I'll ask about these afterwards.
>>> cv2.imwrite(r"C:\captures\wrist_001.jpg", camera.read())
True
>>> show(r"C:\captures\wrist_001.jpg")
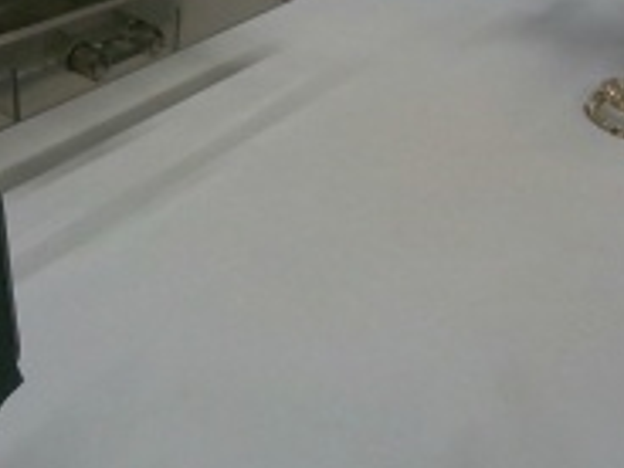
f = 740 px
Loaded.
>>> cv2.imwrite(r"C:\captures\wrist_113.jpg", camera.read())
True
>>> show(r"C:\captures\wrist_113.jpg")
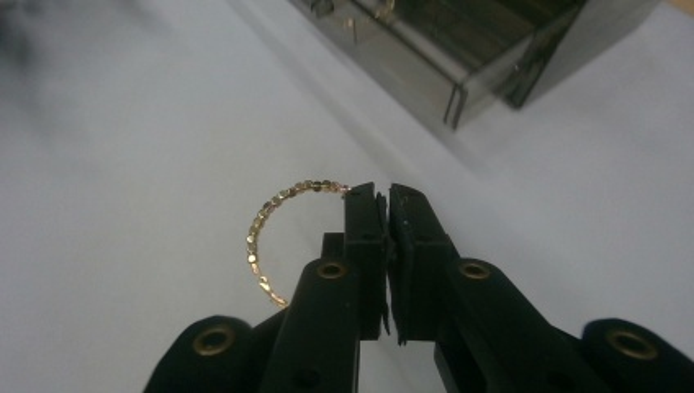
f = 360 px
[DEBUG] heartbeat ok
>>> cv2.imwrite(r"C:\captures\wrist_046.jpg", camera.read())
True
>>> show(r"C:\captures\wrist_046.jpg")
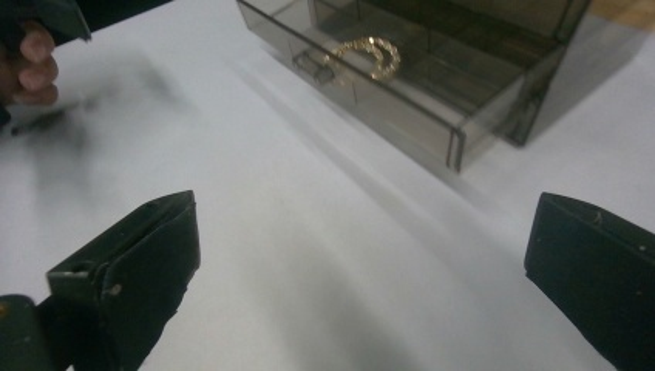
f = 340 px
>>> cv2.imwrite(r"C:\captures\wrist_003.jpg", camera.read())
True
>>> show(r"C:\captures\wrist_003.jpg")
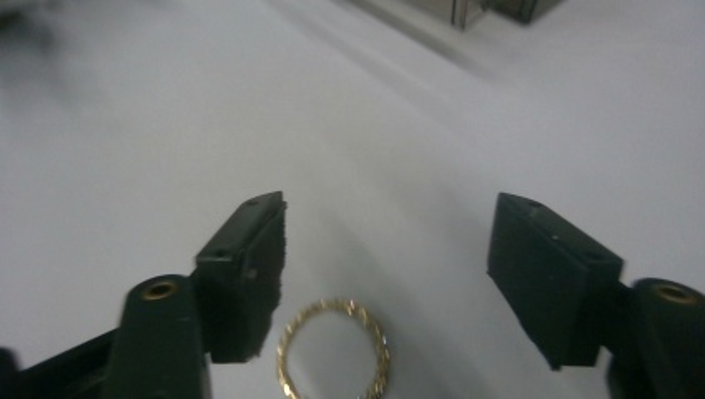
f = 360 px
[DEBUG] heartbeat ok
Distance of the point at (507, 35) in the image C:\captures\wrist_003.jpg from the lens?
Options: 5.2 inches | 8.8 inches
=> 8.8 inches
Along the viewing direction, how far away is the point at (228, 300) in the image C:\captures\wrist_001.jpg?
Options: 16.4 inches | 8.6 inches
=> 8.6 inches
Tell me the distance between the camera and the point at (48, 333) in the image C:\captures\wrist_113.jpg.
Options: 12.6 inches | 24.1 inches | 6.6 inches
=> 6.6 inches
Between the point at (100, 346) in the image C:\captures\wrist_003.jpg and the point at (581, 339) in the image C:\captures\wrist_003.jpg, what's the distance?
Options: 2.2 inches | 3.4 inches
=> 3.4 inches
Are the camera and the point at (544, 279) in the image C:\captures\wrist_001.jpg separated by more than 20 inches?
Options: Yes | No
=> No
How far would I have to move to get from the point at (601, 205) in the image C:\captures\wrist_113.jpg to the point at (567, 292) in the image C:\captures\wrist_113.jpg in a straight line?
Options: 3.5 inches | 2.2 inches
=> 2.2 inches
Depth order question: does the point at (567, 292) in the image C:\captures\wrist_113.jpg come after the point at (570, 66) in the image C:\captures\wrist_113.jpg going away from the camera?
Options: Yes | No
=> No
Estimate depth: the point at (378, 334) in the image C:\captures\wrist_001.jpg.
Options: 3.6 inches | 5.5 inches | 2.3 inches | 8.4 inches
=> 8.4 inches
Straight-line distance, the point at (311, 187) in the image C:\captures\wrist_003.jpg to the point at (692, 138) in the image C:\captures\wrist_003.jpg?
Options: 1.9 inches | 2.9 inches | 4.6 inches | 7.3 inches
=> 7.3 inches
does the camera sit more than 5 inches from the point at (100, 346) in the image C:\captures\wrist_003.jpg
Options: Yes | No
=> No
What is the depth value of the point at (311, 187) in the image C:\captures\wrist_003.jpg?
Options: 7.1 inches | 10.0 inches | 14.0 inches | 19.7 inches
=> 7.1 inches
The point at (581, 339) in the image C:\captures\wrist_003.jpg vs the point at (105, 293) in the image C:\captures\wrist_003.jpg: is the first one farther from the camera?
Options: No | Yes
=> No
